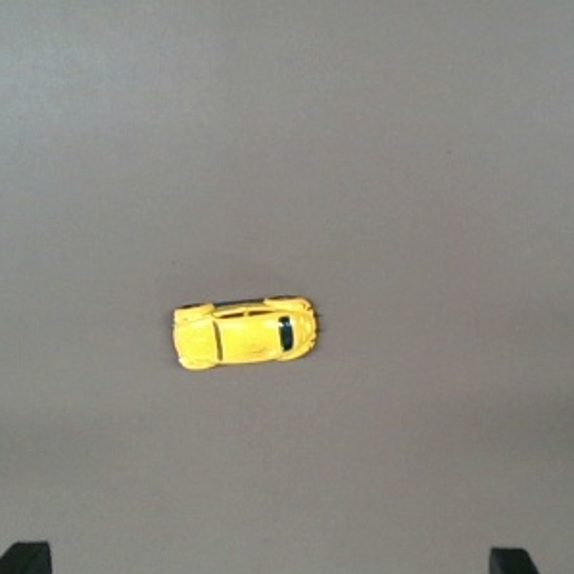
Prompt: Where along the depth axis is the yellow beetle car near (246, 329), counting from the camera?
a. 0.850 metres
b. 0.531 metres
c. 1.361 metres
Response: b.

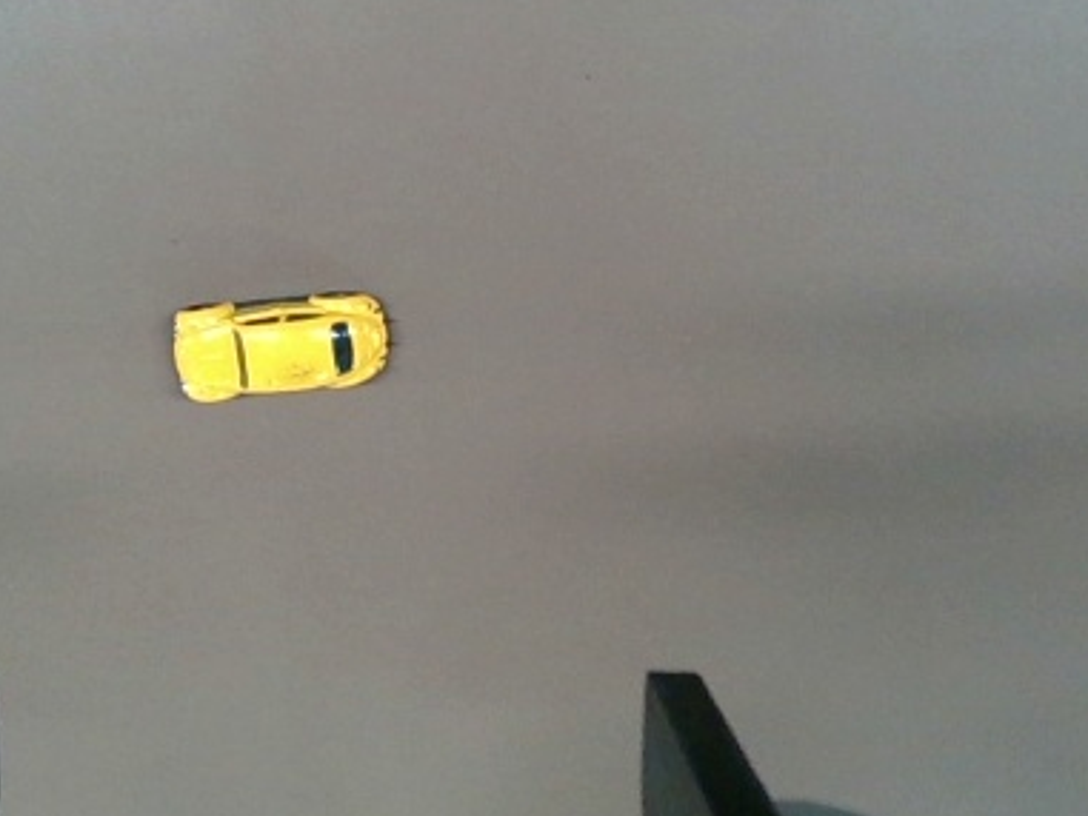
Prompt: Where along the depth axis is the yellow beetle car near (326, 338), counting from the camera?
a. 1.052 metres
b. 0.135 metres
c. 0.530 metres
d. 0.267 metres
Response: c.

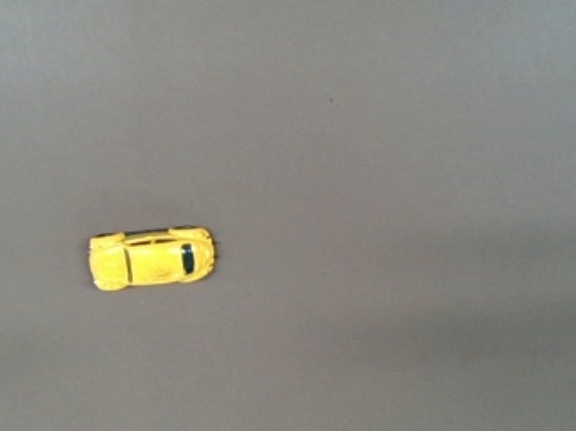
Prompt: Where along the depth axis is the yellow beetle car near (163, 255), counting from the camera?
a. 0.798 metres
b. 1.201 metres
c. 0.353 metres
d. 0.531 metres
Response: d.

